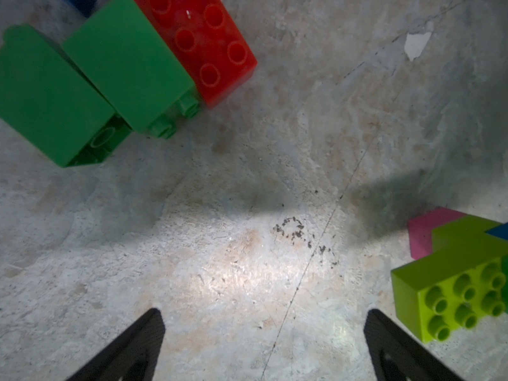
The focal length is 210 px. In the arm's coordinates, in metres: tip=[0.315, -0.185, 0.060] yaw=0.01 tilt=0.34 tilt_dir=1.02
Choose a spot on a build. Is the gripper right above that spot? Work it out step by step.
Build: at (451, 287)
Spot straight below the gripper: (249, 260)
Error right in the image ≈ 0.093 m
Error up in the image ≈ 0.006 m, ignoring height (the point only appears below the landing spot because of the viewpoint)
Image right, in the arm's axes = (cos(yaw), sin(yaw)) = (cos(0.01), sin(0.01)) = (1.000, 0.010)
Image up, in the arm's axes = (-sin(yaw), cos(yaw)) = (-0.010, 1.000)
Move = error right × image right + error up × image up = 0.093 × (1.000, 0.010) + 0.006 × (-0.010, 1.000) = (0.093, 0.007) m
Goal = tip + move = (0.315, -0.185) + (0.093, 0.007) = (0.408, -0.178) m
Length of the move = √(0.093² + 0.007²) = 0.093 m
Lined up (within 0.02 m)? 0.093 ≥ 0.02, so no
